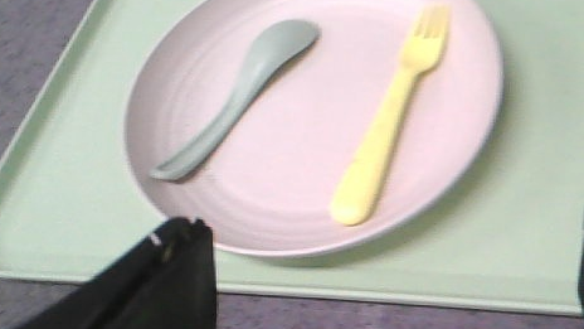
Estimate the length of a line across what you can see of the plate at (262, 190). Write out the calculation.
Real size ≈ 21.7 cm
Opposite edges: (146, 195), (484, 15)
Apparent size = √((484 - 146)² + (195 - 15)²) = 383 px
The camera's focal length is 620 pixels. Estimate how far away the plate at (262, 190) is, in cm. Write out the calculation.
Depth = focal length · real size / apparent size = 620 · 21.7 / 383 = 35.1 cm
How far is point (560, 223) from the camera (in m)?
0.310
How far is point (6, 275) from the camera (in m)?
0.343
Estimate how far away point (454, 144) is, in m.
0.344
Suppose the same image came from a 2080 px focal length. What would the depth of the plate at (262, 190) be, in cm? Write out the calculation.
Depth = focal length · real size / apparent size = 2080 · 21.7 / 383 = 117.8 cm
